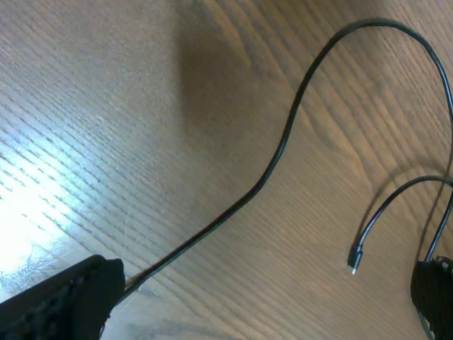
The black plug: nearer than 10 cm to the end effector's fingertips? Yes or no? Answer: no
